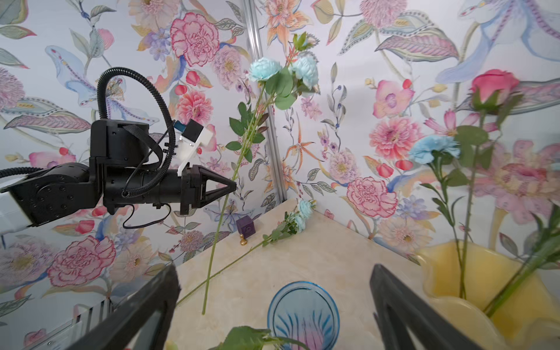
### hmm, the blue flower @ (434, 142)... left of my hand or right?
Right.

### What's the lateral misalignment of the yellow vase relative to the jaws? Measure in millimeters. A rough figure will do.
334 mm right.

### Would the gripper still be short of the yellow vase after advancing 80 mm in the direction it points? (Y/N)
Y.

